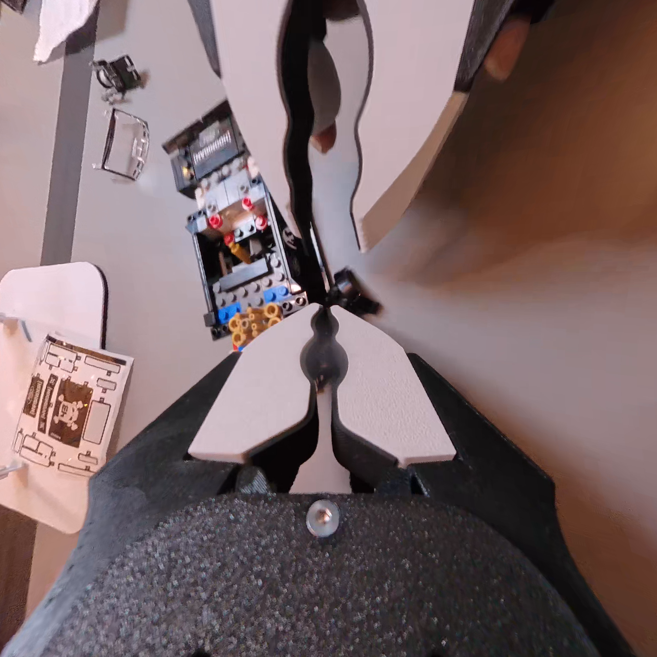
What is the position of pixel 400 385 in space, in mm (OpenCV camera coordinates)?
(22, 17, 83)

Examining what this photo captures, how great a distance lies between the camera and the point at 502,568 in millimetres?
44

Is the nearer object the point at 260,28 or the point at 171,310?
the point at 260,28

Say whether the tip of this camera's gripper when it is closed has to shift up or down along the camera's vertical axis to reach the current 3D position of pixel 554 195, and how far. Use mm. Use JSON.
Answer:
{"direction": "up", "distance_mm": 51}

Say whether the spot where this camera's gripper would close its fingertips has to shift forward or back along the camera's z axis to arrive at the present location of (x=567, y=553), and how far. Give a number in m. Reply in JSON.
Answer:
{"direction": "back", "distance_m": 0.094}

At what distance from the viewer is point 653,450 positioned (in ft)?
0.356

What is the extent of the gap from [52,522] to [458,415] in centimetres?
34.6

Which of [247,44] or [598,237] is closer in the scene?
[247,44]

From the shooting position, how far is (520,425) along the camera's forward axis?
125mm

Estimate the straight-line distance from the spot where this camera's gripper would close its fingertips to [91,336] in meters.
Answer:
0.215

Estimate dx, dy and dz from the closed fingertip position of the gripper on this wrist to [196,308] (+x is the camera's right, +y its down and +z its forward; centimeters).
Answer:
(-9.3, -0.5, 5.3)

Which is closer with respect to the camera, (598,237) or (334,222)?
(598,237)

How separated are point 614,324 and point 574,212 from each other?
0.168 ft

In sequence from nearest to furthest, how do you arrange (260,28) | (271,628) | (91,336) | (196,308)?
1. (271,628)
2. (260,28)
3. (196,308)
4. (91,336)

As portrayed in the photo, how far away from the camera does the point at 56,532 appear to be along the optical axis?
9.45 inches

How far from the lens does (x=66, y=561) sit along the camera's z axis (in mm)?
234

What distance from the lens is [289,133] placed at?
9.0 cm

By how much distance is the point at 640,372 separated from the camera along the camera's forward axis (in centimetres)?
11.1

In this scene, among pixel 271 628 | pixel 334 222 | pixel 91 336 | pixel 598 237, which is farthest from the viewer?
pixel 91 336

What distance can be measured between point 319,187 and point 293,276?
64mm

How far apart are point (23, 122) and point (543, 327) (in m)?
0.500

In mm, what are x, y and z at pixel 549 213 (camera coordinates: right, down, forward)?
(100, -52, 125)

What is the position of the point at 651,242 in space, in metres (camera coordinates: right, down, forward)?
(0.131, -0.035, 0.112)

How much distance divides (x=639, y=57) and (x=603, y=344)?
121 mm

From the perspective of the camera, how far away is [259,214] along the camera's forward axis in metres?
0.155

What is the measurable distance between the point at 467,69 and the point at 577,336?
0.113 meters

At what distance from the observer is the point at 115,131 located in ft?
0.767
